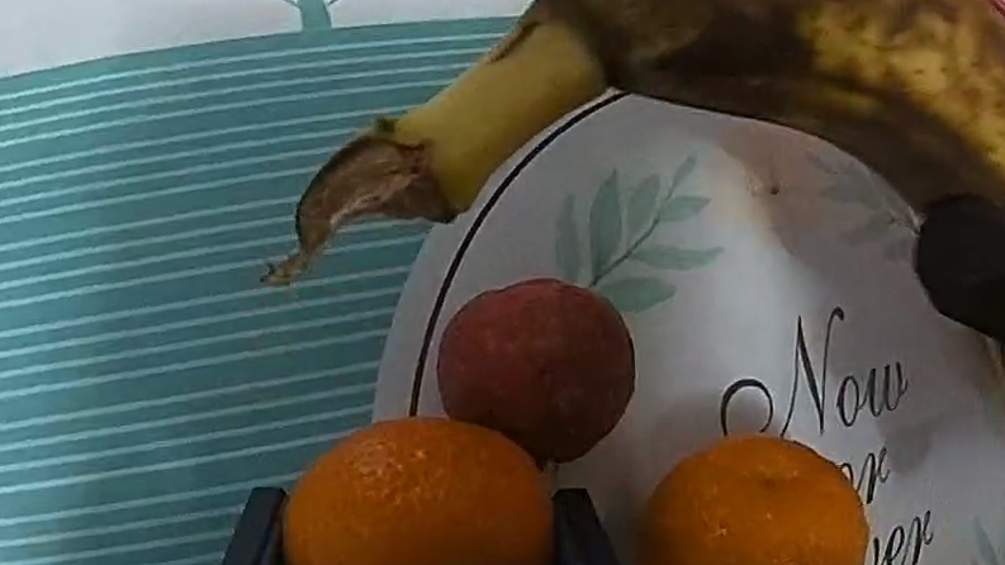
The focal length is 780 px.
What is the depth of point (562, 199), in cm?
15.6
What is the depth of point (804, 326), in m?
0.159
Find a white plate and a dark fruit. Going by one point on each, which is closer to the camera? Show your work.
White plate: at (753, 260), depth ≈ 16.1 cm
Dark fruit: at (535, 356), depth ≈ 11.5 cm
Comparison: 11.5 < 16.1
Closer to the camera: dark fruit
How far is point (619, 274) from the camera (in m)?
0.154
